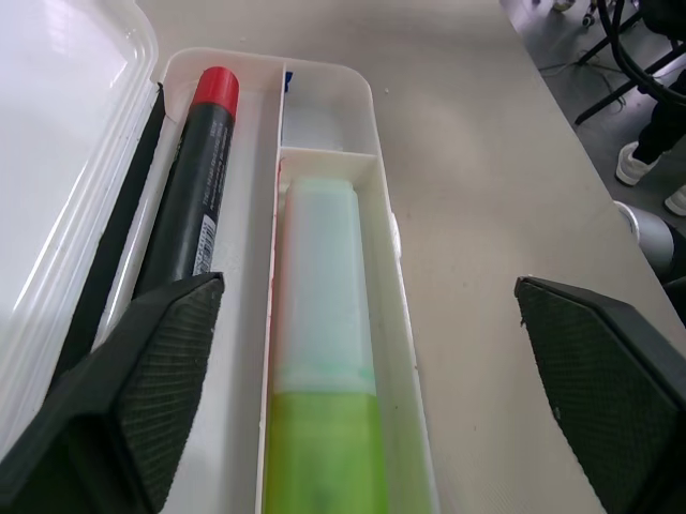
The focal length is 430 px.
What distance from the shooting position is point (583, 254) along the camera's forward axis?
18.6 centimetres

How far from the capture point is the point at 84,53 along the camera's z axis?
0.493 feet

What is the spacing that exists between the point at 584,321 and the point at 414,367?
60 mm

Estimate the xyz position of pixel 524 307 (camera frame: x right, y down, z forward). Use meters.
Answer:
(0.044, 0.012, 0.100)

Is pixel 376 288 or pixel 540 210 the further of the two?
pixel 540 210

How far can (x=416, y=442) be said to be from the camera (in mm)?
117

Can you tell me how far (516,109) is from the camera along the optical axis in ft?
0.834

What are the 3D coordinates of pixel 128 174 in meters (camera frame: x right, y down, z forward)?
(-0.075, -0.030, 0.149)

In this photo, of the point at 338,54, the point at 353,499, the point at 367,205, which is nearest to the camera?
the point at 353,499

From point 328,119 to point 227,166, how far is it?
0.062 meters

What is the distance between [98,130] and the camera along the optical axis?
0.146 meters

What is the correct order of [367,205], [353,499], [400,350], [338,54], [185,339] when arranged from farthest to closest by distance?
[338,54]
[367,205]
[400,350]
[353,499]
[185,339]

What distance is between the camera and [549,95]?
27.3cm

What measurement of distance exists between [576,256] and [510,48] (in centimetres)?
19.7

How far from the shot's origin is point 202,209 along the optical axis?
143 millimetres

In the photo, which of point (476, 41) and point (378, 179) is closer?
point (378, 179)

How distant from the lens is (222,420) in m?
0.113

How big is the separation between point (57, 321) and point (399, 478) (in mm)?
100

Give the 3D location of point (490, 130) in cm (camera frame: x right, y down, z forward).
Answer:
(8.4, -7.2, 23.4)

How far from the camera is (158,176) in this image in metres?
0.161

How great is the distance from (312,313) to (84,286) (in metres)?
0.065

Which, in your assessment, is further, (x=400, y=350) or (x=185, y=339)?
(x=400, y=350)

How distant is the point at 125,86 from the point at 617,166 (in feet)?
5.113
